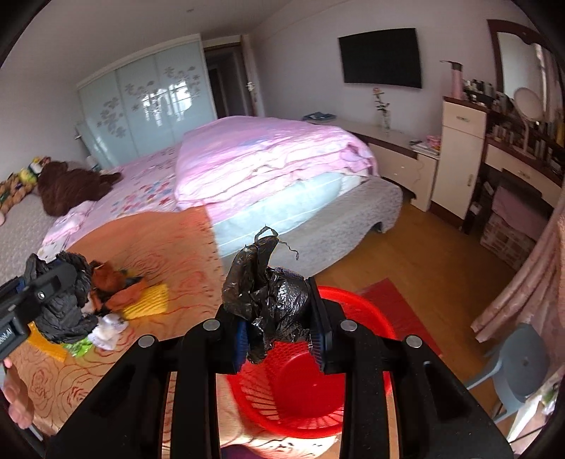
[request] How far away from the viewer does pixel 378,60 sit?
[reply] roughly 1.282 m
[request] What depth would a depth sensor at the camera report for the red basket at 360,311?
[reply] roughly 0.271 m
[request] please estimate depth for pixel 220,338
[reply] roughly 0.072 m
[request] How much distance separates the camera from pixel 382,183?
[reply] roughly 1.022 m
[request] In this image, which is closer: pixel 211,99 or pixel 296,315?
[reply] pixel 296,315
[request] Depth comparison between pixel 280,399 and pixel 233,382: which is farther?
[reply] pixel 280,399
